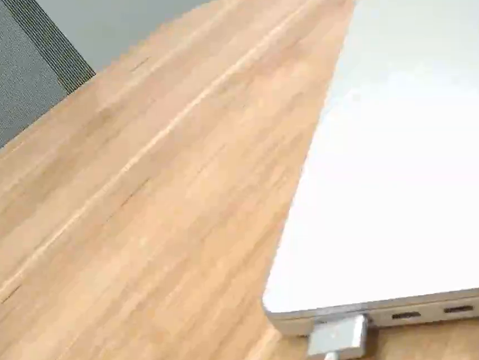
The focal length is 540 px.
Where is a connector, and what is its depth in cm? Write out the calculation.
Pixel: (343, 335)
Opposite edges: (309, 337), (366, 337)
Apparent size = 366 - 309 = 57 px
Physical size ~ 1.7 cm
Depth = focal length * physical size / apparent size = 540 * 1.7 / 57 = 16.1 cm
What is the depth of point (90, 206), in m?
0.343
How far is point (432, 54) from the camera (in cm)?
25.9
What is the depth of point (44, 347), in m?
0.238
